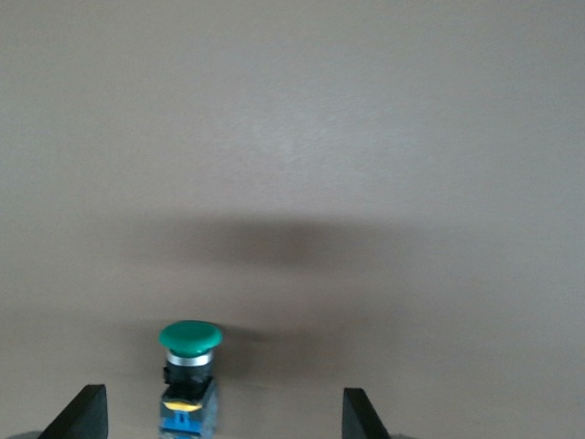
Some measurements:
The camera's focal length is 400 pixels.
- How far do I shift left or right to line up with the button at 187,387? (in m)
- 0.030 m left
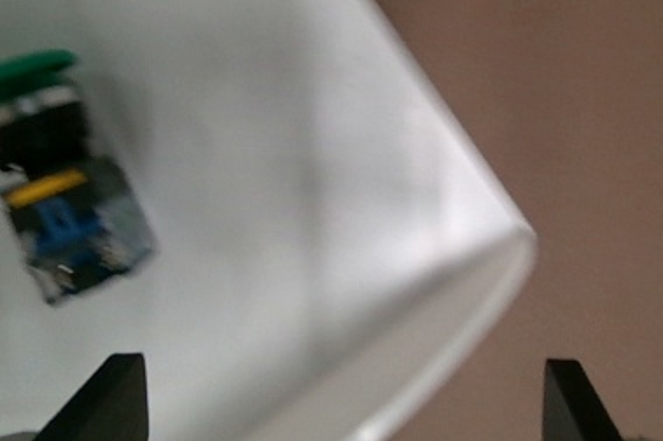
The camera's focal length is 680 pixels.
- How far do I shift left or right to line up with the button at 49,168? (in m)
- 0.101 m left
